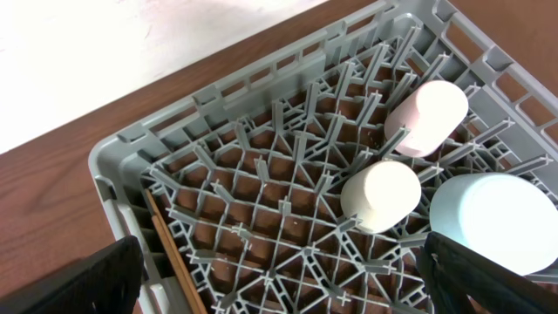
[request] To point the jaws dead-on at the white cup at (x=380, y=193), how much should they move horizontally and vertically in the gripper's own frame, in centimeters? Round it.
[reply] Right by 10 centimeters / down by 8 centimeters
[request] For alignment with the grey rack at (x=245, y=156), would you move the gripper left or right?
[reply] Left
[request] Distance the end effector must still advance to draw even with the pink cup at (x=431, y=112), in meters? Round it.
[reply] 0.23 meters
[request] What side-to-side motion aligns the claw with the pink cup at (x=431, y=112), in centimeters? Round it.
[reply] Right by 17 centimeters
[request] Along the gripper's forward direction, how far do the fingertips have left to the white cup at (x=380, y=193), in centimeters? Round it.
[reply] 17 centimeters
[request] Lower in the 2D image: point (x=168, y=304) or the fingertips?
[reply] Point (x=168, y=304)
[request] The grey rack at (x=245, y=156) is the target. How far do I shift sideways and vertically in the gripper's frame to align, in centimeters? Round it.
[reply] Left by 5 centimeters / down by 10 centimeters
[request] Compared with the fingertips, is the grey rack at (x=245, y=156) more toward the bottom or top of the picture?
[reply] Top
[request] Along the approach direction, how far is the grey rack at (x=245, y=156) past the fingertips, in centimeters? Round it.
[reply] 29 centimeters
